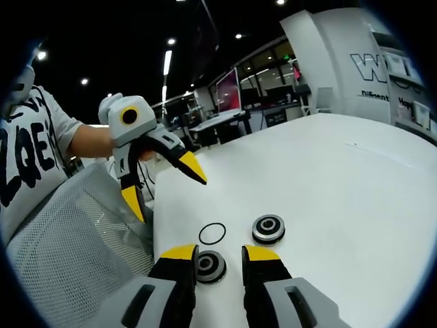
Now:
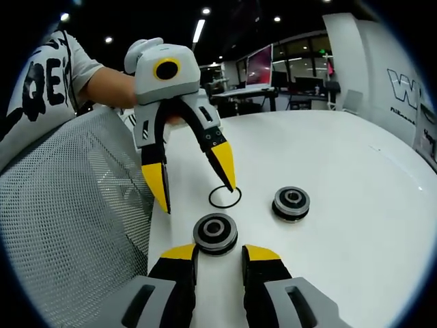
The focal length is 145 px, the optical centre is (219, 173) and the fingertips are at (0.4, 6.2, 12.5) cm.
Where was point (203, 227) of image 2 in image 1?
[196, 263]
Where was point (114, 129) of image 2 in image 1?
[104, 182]
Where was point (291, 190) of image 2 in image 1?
[265, 219]
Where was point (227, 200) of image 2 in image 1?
[214, 237]
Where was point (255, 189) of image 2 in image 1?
[236, 222]
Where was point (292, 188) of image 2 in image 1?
[267, 216]
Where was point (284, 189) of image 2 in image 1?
[260, 219]
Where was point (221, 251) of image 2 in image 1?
[213, 280]
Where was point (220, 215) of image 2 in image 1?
[209, 252]
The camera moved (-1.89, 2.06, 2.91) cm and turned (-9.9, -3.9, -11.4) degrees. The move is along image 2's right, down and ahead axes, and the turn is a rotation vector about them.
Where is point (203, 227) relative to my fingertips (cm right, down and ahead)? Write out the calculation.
In image 1: (196, 263)
Lens distortion: too large to triangulate
Depth ~ 13.1 cm
Right of the camera ~ -1.6 cm
Down from the camera ~ 5.1 cm
From the fingertips = (right, down, depth) - fingertips = (-1.6, 5.1, 13.1) - (0.4, 6.2, 12.5) = (-2.0, -1.1, 0.6) cm
Between the fingers? maybe
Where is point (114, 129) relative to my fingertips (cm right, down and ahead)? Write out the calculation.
In image 1: (104, 182)
Lens distortion: too large to triangulate
Depth ~ 20.9 cm
Right of the camera ~ -19.8 cm
Down from the camera ~ -8.3 cm
From the fingertips = (right, down, depth) - fingertips = (-19.8, -8.3, 20.9) - (0.4, 6.2, 12.5) = (-20.2, -14.5, 8.4) cm
Between the fingers? no
